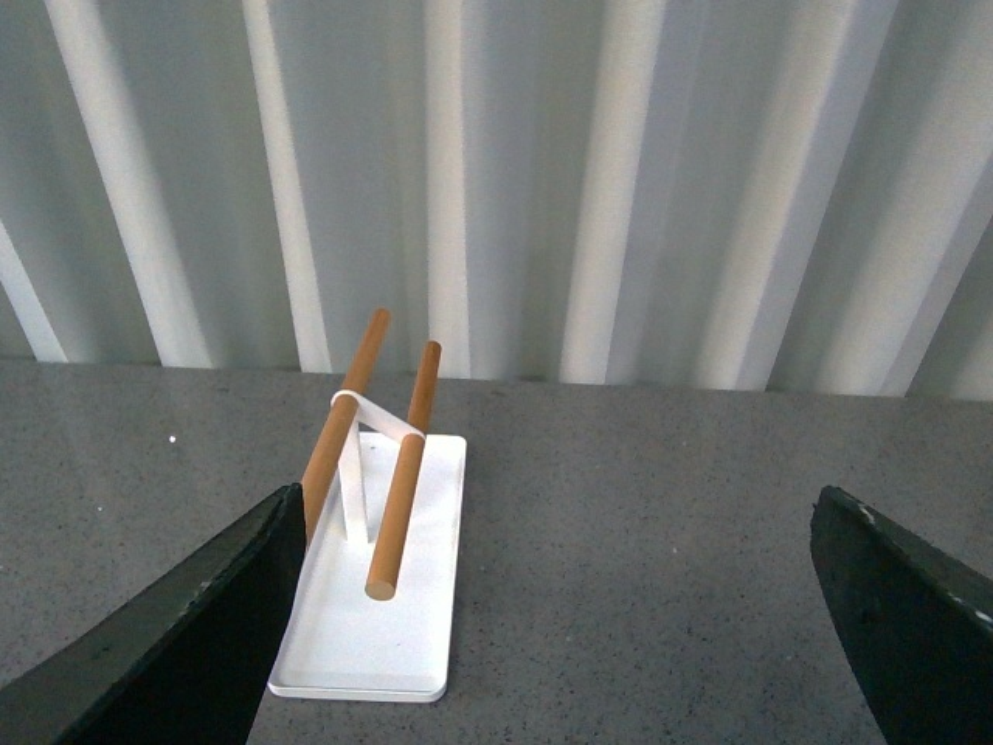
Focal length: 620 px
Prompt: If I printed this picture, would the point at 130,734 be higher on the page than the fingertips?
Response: no

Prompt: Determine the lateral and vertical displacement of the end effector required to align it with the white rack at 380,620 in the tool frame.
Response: 0.086 meters left, 0.275 meters down

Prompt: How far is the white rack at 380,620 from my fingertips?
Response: approximately 0.352 meters

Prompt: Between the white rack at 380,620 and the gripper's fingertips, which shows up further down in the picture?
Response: the white rack at 380,620

